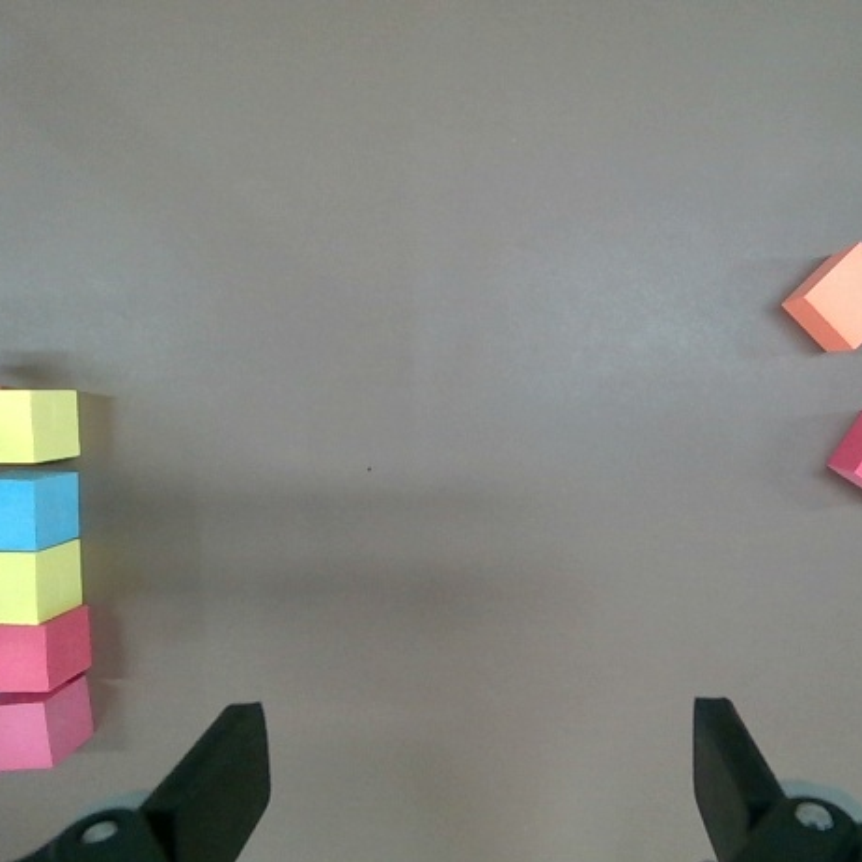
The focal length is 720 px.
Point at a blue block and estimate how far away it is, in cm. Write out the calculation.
Location: (21, 508)
Opposite edges: (22, 471), (22, 551)
Size in the image = 551 - 471 = 80 px
Physical size ~ 6.8 cm
Distance = focal length * physical size / size in the image = 720 * 6.8 / 80 = 61.2 cm
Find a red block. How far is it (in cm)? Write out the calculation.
Location: (21, 657)
Opposite edges: (30, 626), (42, 691)
Size in the image = sqrt((42 - 30)**2 + (691 - 626)**2) = 66 px
Physical size ~ 5.7 cm
Distance = focal length * physical size / size in the image = 720 * 5.7 / 66 = 62.2 cm
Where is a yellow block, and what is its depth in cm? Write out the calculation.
Location: (28, 586)
Opposite edges: (22, 552), (26, 623)
Size in the image = sqrt((26 - 22)**2 + (623 - 552)**2) = 71 px
Physical size ~ 6.1 cm
Distance = focal length * physical size / size in the image = 720 * 6.1 / 71 = 61.9 cm
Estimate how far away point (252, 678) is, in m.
0.674
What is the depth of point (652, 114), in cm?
62.0
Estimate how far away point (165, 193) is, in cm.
63.2
